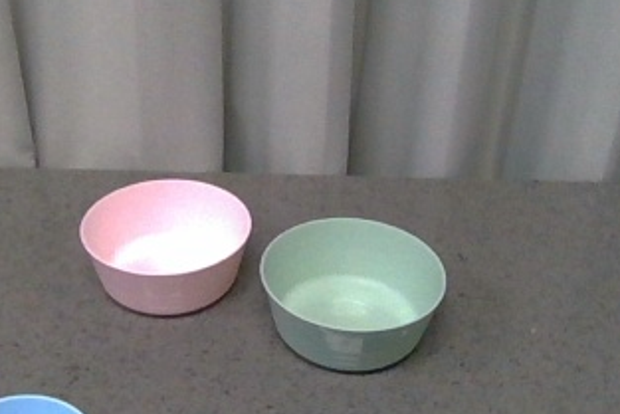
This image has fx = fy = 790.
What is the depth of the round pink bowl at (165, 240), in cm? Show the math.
Actual span ≈ 11.3 cm
Opposite edges: (84, 246), (244, 246)
Apparent span = 244 - 84 = 160 px
Distance from the camera = focal length * actual span / apparent span = 790 * 11.3 / 160 = 55.8 cm
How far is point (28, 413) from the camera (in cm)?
36.9
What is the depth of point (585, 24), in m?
0.66
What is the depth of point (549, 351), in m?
0.51
